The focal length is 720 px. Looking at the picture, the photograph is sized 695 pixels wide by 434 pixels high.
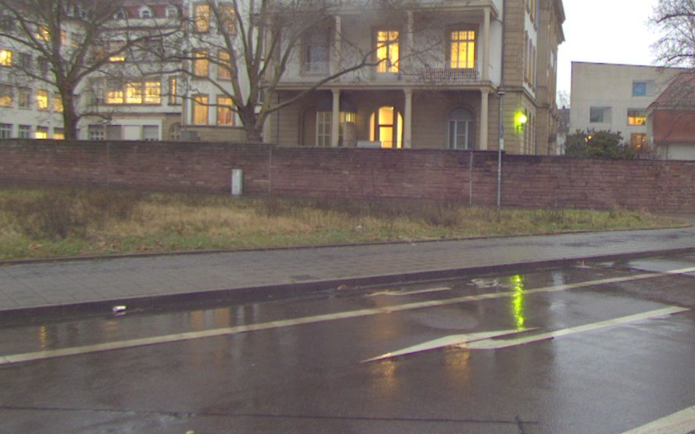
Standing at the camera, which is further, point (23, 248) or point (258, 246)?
point (258, 246)

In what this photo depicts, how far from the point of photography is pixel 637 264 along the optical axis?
13.4m

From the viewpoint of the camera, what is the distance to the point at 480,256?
12.9m

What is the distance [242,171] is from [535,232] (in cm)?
1902

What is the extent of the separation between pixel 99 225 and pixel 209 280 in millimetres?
4776

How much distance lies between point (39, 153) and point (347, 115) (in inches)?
661

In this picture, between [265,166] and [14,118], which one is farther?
[14,118]

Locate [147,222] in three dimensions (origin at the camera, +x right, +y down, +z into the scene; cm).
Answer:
(-398, 9, 1477)

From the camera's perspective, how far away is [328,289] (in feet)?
33.2

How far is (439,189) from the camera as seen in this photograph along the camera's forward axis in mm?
30764

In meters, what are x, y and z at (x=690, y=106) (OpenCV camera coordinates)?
(26.91, -8.28, 54.50)

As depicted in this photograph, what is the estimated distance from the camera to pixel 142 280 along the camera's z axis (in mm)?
9500

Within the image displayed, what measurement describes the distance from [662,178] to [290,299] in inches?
999

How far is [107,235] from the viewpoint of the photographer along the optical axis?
505 inches

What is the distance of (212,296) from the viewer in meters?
9.22

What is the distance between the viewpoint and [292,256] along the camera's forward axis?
12244 millimetres

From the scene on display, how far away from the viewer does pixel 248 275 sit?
33.4 feet

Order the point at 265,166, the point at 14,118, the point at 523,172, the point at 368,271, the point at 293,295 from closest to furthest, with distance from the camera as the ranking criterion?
1. the point at 293,295
2. the point at 368,271
3. the point at 523,172
4. the point at 265,166
5. the point at 14,118

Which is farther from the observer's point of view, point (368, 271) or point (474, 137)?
point (474, 137)

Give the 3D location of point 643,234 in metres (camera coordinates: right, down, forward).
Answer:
(7.49, 0.43, 17.80)

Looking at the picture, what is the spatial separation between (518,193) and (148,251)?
21184mm

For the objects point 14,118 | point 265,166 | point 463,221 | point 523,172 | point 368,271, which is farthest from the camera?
point 14,118

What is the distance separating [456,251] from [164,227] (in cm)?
550
